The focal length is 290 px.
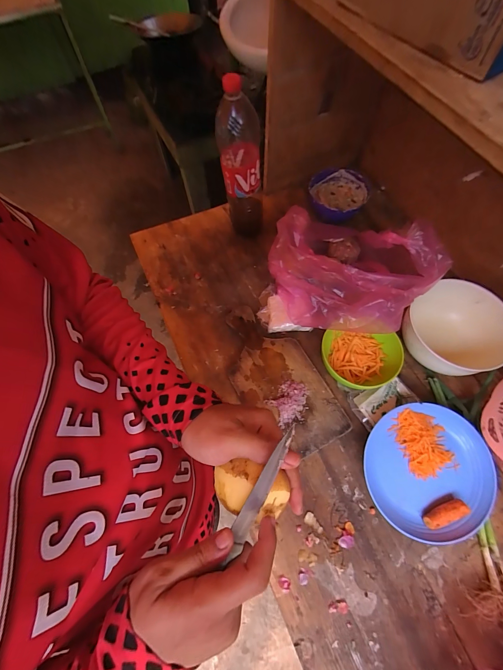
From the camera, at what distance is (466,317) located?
59.7cm

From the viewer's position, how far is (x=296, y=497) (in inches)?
9.79

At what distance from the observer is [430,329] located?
62.9 centimetres

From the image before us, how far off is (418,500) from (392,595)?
153 mm

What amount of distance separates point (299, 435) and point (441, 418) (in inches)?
10.22

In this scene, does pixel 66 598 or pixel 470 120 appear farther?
pixel 470 120

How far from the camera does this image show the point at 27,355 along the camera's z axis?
7.64 inches

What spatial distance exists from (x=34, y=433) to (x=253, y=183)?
2.022 feet

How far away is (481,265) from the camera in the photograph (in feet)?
2.12

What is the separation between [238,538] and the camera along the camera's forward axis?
23.8 centimetres

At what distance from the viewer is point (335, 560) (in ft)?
1.49

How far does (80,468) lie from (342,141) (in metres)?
0.95

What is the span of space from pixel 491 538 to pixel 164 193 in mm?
2005

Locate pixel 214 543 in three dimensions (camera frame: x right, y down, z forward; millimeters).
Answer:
(-30, 171, 226)

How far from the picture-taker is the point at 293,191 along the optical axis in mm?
851

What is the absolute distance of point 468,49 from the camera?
33.2cm

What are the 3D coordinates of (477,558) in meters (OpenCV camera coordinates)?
(0.374, 0.369, 0.448)

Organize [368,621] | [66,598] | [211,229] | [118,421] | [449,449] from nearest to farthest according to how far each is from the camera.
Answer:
[66,598], [118,421], [368,621], [449,449], [211,229]

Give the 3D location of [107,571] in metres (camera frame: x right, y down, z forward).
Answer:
(-0.121, 0.199, 0.231)

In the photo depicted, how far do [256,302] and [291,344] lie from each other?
0.442 feet

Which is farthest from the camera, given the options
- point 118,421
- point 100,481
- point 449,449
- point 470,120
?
point 449,449

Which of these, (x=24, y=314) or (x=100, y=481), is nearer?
(x=24, y=314)

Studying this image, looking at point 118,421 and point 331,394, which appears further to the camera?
point 331,394
